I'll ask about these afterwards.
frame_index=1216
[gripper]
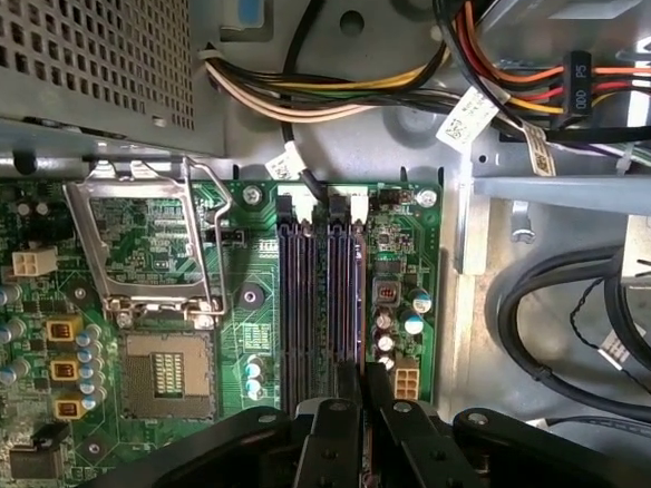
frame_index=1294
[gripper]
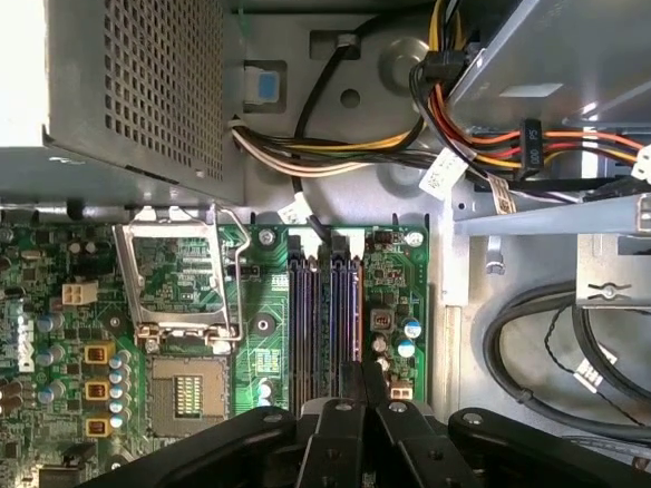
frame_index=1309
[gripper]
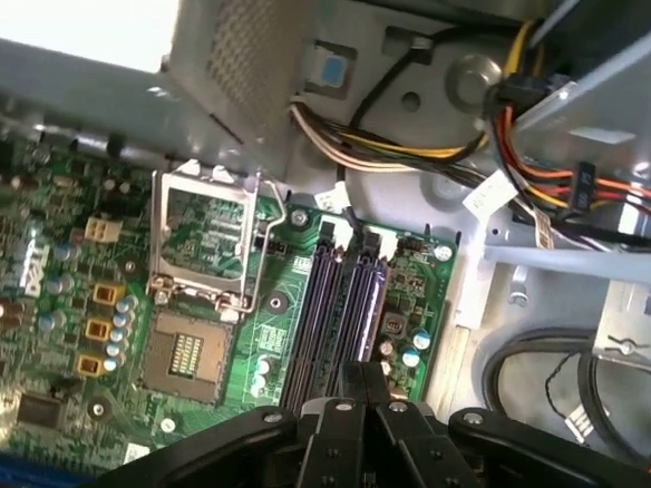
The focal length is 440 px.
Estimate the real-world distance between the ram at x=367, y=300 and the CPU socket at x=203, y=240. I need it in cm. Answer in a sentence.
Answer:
Measured in 3D, the distance from the ram at x=367, y=300 to the CPU socket at x=203, y=240 is 8.6 cm.
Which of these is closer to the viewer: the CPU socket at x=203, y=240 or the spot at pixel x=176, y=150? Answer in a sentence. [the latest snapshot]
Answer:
Between the CPU socket at x=203, y=240 and the spot at pixel x=176, y=150, the one closer to the camera is the spot at pixel x=176, y=150.
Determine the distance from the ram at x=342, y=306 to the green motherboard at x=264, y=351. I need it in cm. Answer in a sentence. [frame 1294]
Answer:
The distance separating the ram at x=342, y=306 and the green motherboard at x=264, y=351 is roughly 4.6 cm.
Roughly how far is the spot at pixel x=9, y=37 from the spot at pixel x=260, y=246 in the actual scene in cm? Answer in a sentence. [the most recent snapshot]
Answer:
The spot at pixel x=260, y=246 lies at a distance from the spot at pixel x=9, y=37 of about 13.7 cm.
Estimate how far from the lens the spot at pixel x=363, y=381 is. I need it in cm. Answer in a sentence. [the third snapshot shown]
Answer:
As far as I can tell, the spot at pixel x=363, y=381 is 14.4 cm from the camera.
